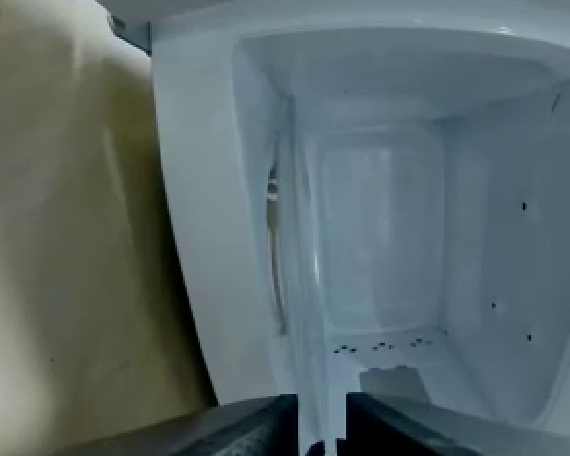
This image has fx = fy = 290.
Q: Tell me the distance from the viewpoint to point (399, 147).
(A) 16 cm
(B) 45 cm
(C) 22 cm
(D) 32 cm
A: D
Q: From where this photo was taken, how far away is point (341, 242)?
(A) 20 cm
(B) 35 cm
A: B
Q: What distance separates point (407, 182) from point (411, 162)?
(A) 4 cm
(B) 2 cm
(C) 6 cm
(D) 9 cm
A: B
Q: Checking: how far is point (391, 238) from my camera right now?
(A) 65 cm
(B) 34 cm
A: B
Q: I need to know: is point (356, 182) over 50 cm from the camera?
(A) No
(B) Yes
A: A
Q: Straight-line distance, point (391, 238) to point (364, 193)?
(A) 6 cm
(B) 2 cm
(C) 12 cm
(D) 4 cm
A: A
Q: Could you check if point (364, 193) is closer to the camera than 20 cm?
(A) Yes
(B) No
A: B
